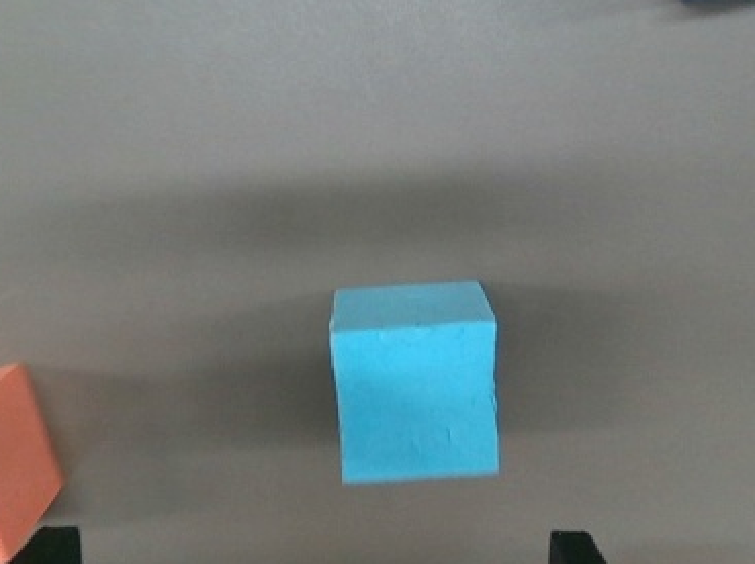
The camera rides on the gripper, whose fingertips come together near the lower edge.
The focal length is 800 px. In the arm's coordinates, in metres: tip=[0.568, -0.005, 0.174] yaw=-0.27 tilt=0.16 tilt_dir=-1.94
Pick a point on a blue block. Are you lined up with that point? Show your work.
Blue block: at (410, 344)
Where the gripper would land: (344, 339)
Gap right in the picture ≈ 0.023 m
Gap up in the picture ≈ -0.002 m
Picture right, in the arm's axes = (cos(yaw), sin(yaw)) = (cos(-0.27), sin(-0.27)) = (0.964, -0.267)
Picture up, in the arm's axes = (-sin(yaw), cos(yaw)) = (0.267, 0.964)
Move = gap right × picture right + gap up × picture up = 0.023 × (0.964, -0.267) + (-0.002) × (0.267, 0.964) = (0.022, -0.008) m
Target = tip + move = (0.568, -0.005) + (0.022, -0.008) = (0.590, -0.013) m
Length of the move = √(0.022² + (-0.008)²) = 0.023 m
Lined up (within 0.02 m)? 0.023 ≥ 0.02, so no
